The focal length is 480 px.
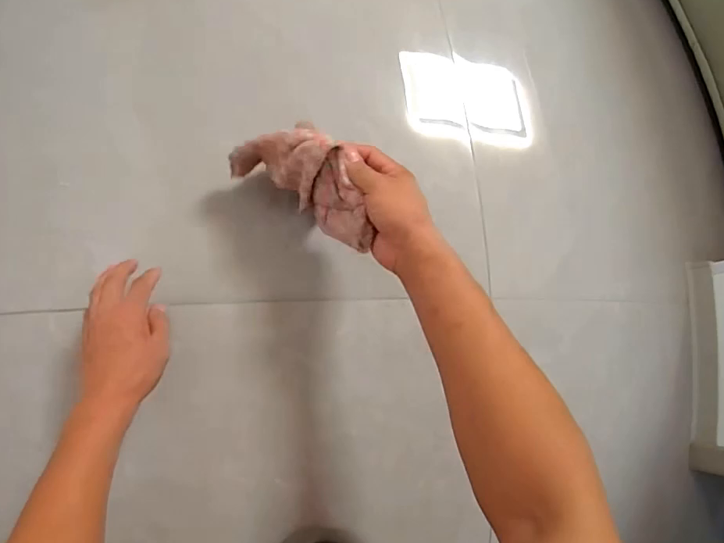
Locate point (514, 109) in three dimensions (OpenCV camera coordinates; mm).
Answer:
(248, -262, 710)

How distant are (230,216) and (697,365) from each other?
2.636 ft

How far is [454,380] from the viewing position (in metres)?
0.378

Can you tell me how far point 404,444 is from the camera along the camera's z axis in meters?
0.535

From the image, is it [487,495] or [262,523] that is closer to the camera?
[487,495]

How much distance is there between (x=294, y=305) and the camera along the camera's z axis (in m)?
0.544

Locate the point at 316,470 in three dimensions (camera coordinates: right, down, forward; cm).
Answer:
(-4.9, 22.7, 51.6)

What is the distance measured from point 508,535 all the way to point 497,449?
0.067 m

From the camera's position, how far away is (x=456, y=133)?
0.655 metres

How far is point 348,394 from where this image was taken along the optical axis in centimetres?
53.8

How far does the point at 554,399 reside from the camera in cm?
33.1

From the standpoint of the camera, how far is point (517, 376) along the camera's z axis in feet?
1.098

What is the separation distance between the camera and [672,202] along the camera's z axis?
0.800 metres

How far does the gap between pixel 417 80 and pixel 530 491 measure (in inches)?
22.04

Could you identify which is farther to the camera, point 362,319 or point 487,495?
point 362,319

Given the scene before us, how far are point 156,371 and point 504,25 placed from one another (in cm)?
81.9

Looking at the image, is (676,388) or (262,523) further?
(676,388)

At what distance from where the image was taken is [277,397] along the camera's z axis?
0.521m

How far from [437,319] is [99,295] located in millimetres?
320

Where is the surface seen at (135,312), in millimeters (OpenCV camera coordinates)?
(-209, 34, 411)

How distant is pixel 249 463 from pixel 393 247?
0.294m

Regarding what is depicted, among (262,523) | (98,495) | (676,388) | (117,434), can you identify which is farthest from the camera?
(676,388)

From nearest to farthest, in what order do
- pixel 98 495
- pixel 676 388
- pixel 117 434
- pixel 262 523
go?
pixel 98 495 → pixel 117 434 → pixel 262 523 → pixel 676 388
